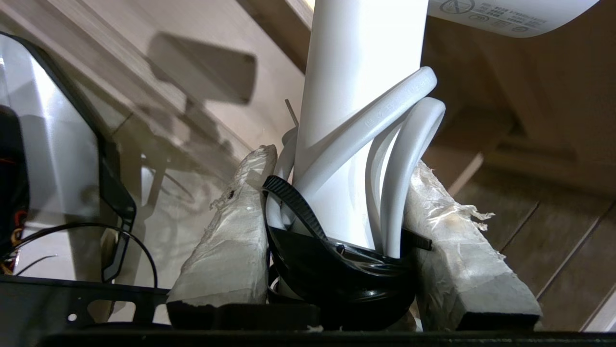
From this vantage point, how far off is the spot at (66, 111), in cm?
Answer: Approximately 43.8 cm
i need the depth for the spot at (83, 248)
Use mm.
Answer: Approximately 491 mm
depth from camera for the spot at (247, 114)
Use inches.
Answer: Approximately 20.9 in
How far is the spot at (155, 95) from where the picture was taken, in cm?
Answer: Approximately 47.3 cm
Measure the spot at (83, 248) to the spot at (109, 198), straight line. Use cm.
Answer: Approximately 8.7 cm
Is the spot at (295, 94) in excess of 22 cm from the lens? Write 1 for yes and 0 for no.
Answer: 1
